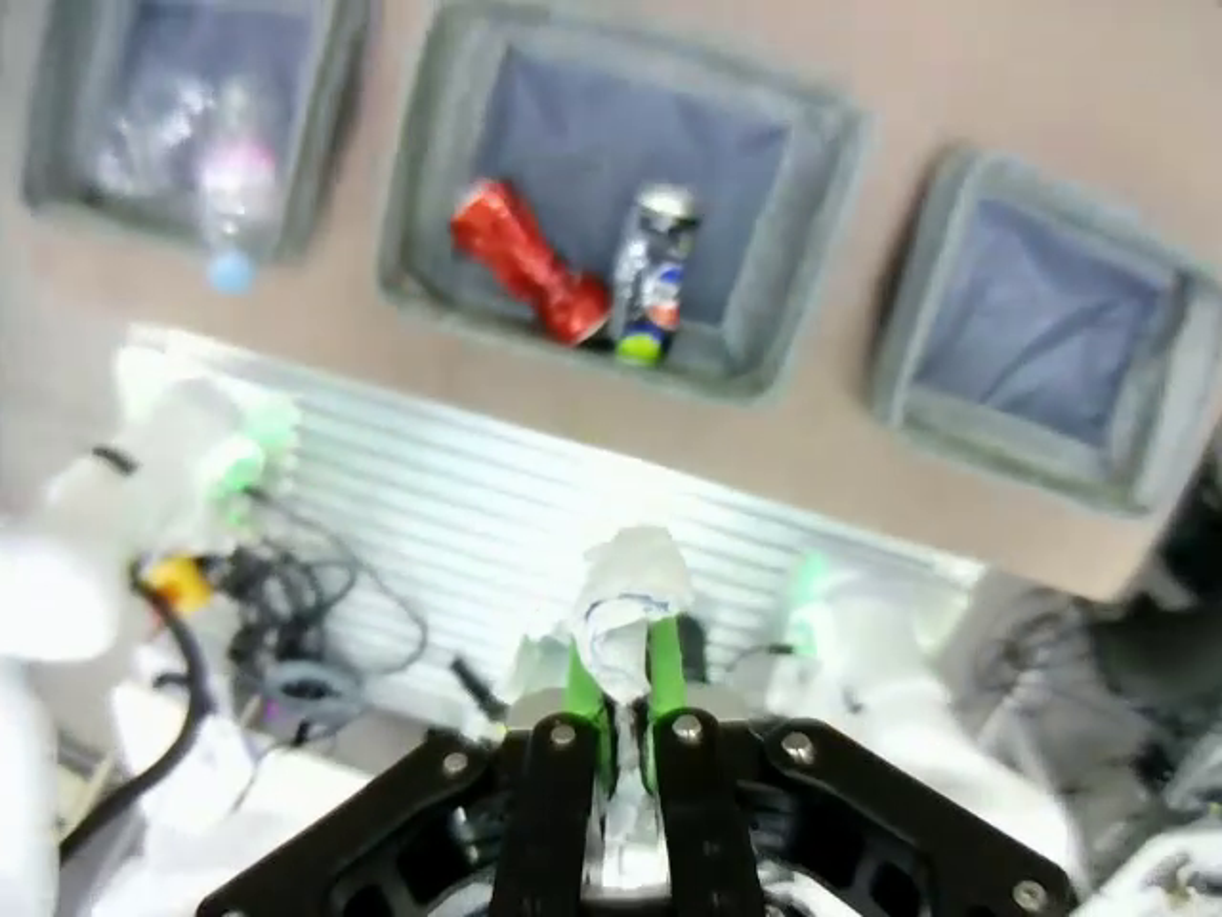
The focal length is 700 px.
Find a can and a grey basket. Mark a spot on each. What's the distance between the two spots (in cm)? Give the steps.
Can: at (663, 220), depth ≈ 43.7 cm
Grey basket: at (1051, 348), depth ≈ 49.7 cm
Gap across the image ≈ 34.0 cm
Depth gap = 49.7 − 43.7 = 6.0 cm
Straight-line distance = √(gap across the image² + depth gap²) = √(34.0² + 6.0²) = 34.5 cm
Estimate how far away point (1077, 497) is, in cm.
47.8
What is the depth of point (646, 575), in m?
0.14
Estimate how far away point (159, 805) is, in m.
0.91
